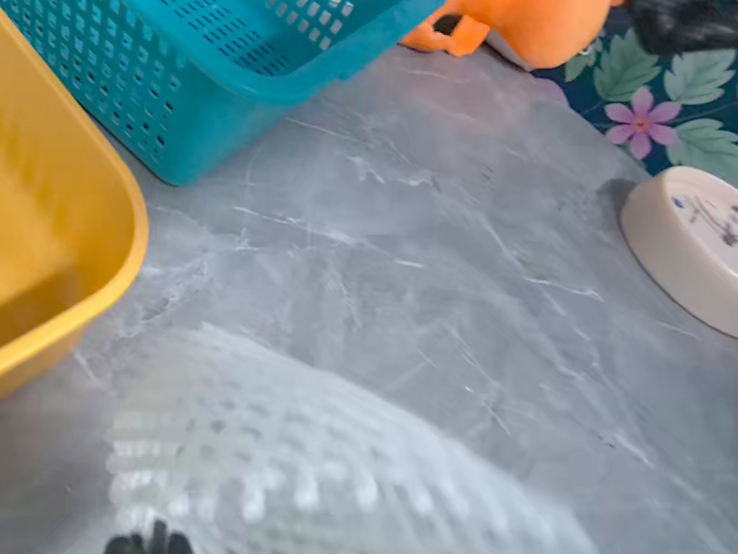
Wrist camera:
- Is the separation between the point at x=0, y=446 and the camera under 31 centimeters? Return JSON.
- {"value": true}
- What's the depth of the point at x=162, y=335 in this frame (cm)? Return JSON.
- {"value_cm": 28.0}
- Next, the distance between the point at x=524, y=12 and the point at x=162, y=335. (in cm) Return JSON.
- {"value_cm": 48.0}
